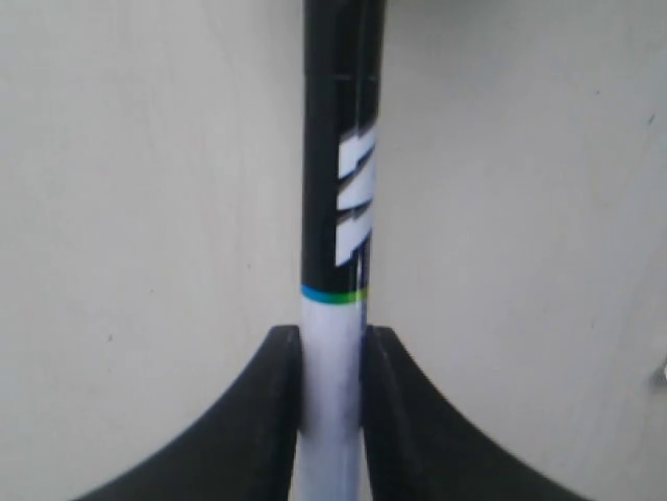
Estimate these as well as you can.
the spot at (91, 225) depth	17.7 cm
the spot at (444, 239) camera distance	17.3 cm
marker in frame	yep
